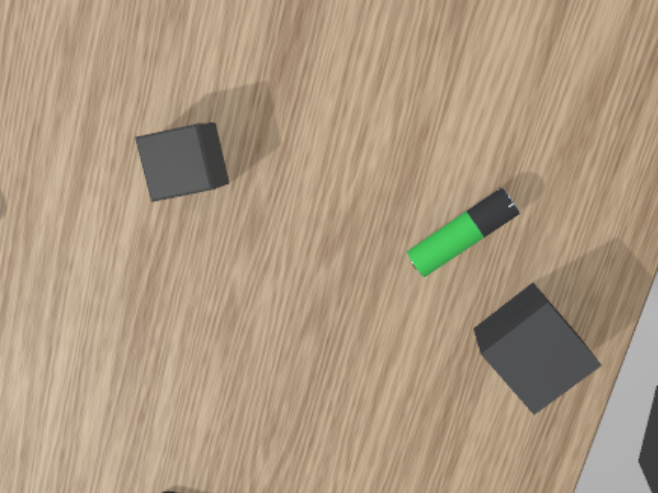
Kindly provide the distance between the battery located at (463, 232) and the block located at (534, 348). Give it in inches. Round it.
3 in.

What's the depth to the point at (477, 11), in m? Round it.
0.37 m.

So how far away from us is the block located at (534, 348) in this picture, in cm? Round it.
36 cm.

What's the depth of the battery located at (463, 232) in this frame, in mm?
379 mm.

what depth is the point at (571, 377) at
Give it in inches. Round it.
14 in.

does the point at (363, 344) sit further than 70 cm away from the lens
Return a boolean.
False

